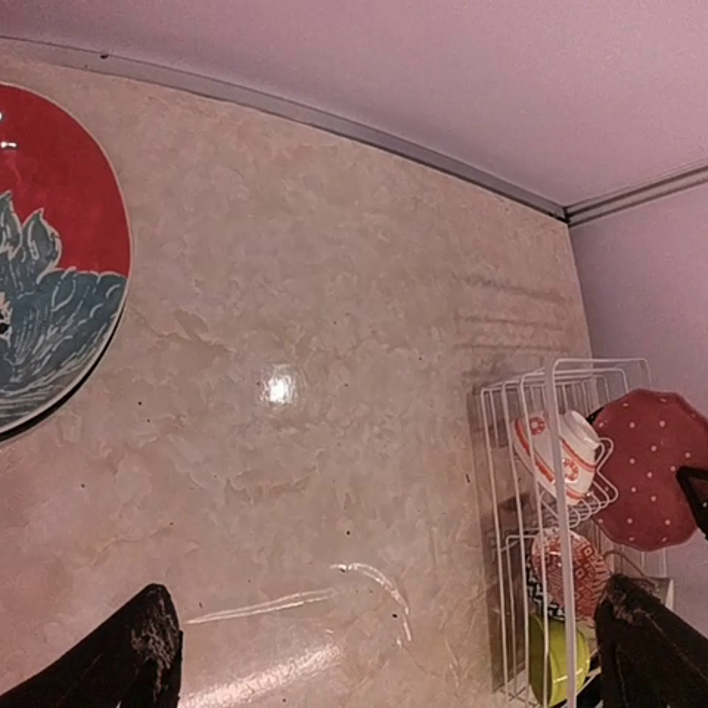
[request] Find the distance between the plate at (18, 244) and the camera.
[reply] 9.8 inches
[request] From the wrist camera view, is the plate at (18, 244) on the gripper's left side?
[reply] Yes
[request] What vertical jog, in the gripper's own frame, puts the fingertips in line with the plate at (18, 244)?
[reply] Up by 1.4 inches
